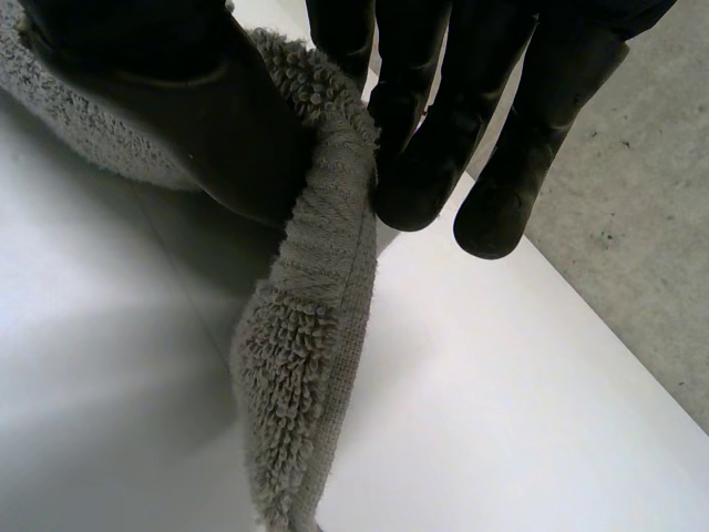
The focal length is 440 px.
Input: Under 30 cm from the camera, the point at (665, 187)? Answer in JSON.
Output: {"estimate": false}
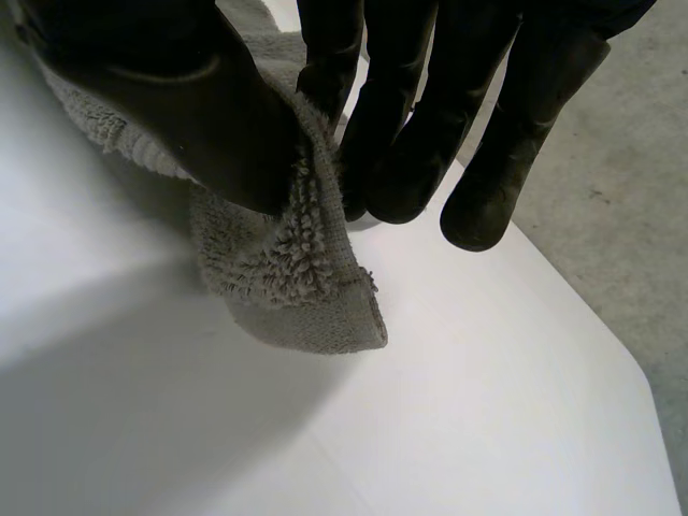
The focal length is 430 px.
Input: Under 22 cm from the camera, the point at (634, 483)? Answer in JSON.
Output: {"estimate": false}
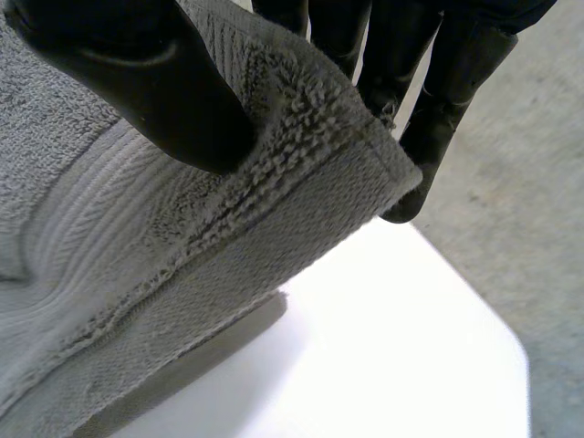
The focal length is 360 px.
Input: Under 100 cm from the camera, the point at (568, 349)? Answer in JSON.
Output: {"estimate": true}
